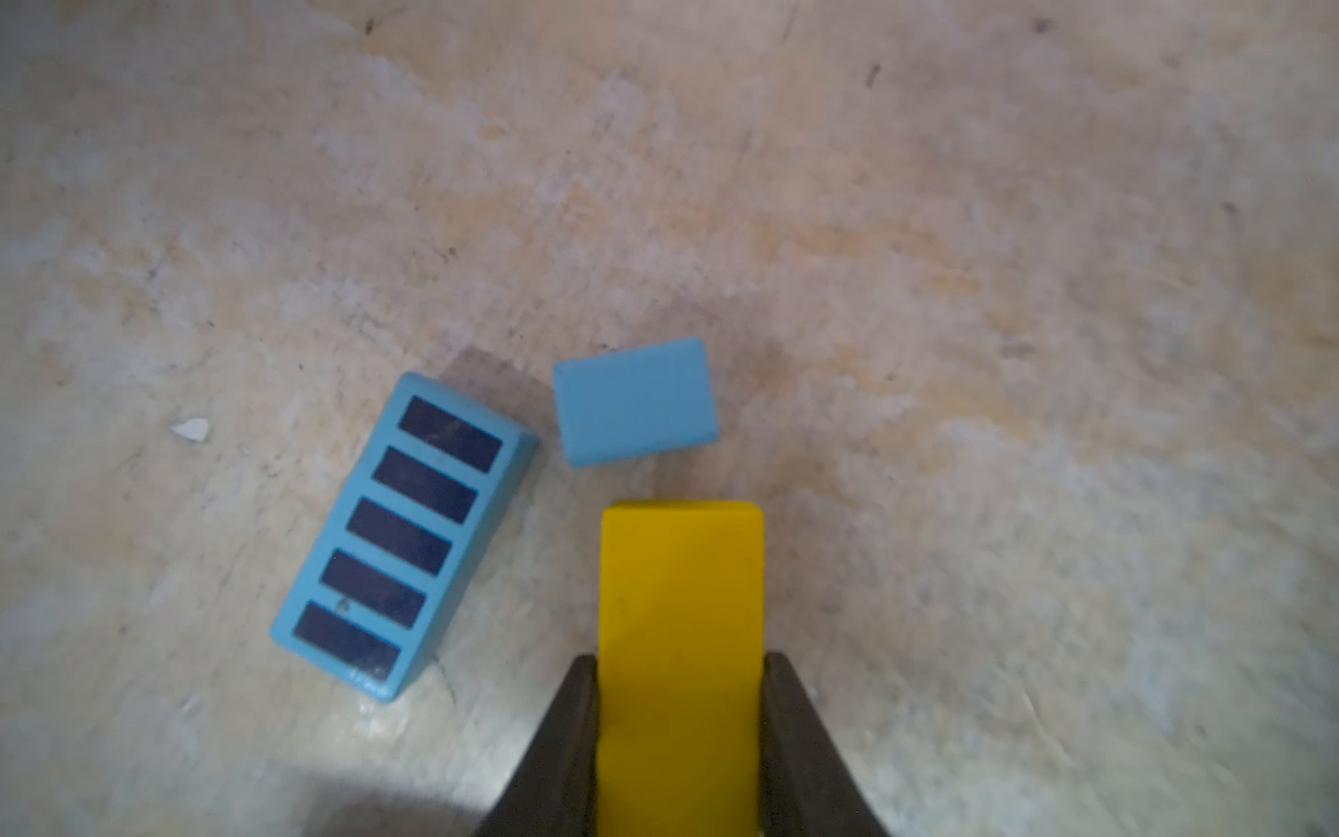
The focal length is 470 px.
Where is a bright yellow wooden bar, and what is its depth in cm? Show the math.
Location: (681, 553)
Endpoints: (597, 668), (761, 670)
Size in pixels = sqrt((761 - 597)^2 + (670 - 668)^2) = 164 px
Real size: about 2.8 cm
Depth = focal length * real size / size in pixels = 470 * 2.8 / 164 = 8.0 cm
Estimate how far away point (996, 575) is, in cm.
11.4
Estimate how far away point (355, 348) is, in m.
0.113
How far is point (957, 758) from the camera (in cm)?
11.1
